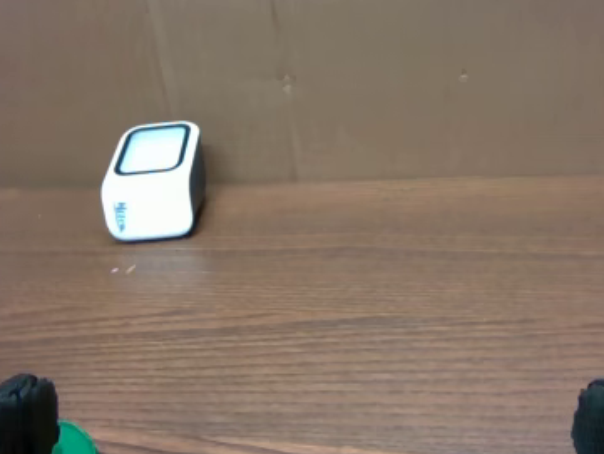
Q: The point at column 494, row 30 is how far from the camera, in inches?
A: Close to 20.8 in.
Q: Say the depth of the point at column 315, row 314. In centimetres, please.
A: I'd estimate 42.1 cm.
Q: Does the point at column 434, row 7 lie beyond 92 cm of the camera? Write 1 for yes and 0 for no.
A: 0
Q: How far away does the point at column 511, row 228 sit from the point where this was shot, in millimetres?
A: Maybe 499 mm.
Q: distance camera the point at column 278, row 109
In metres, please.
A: Maybe 0.620 m.
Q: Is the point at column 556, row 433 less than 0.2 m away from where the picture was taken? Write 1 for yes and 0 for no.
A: 0
